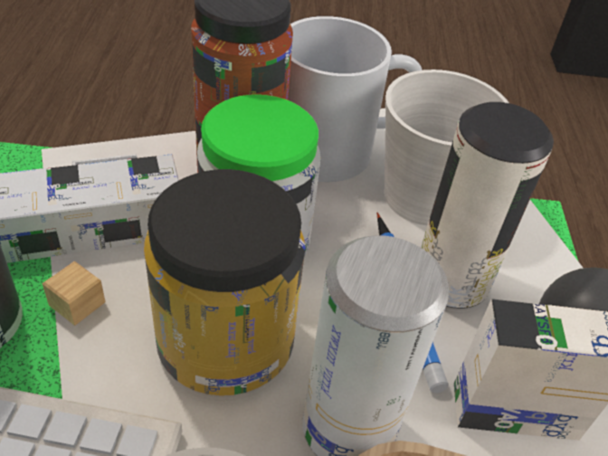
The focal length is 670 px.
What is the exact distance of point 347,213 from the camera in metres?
0.501

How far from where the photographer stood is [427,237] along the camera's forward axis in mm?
426

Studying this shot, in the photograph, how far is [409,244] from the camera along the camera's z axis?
29.5cm

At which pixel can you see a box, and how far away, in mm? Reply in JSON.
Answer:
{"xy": [543, 369], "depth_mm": 335}

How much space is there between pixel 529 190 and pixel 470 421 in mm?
134

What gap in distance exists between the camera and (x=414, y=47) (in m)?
2.088

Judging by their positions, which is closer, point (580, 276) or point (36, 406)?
point (36, 406)

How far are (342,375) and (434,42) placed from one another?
6.498 ft

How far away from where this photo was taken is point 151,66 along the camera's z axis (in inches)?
74.34

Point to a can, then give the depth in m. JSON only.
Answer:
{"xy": [484, 195], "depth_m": 0.370}

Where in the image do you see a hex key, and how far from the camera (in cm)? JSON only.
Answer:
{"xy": [103, 159], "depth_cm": 51.6}

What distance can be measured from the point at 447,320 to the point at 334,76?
18.1 centimetres

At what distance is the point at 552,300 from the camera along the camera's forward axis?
0.393 meters

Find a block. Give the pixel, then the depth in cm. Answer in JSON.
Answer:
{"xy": [74, 292], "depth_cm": 39.9}

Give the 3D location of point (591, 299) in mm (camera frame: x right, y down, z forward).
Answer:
(164, 41, 376)

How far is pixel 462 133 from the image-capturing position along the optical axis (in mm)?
363

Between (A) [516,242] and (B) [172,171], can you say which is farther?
(A) [516,242]

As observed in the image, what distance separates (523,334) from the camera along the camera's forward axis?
32.9 cm

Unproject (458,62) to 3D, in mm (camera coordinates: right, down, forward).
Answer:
(475, -508, 2046)

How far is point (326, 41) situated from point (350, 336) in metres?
0.311
